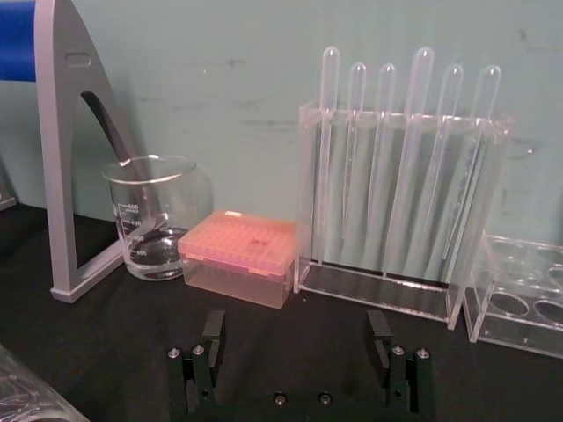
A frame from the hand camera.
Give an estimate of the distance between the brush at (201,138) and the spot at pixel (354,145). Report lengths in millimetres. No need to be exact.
Brush not visible.
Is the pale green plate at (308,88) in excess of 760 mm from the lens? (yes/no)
Not in this picture.
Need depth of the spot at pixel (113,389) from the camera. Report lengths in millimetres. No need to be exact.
256
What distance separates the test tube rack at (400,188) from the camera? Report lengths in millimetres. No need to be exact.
343
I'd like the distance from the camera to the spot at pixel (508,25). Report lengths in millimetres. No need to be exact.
268
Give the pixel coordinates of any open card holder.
Not in frame.
